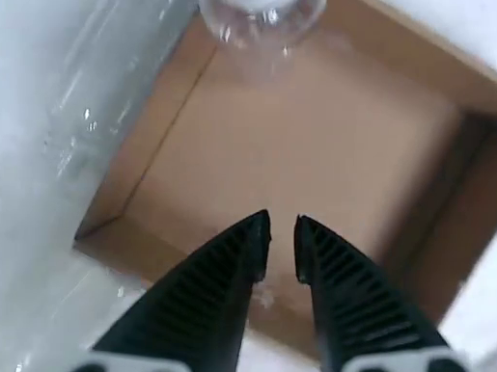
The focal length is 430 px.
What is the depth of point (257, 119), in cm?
23.4
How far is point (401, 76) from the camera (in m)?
0.239
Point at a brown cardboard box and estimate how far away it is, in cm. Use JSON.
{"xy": [390, 138], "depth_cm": 24.0}
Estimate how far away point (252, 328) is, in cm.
20.2
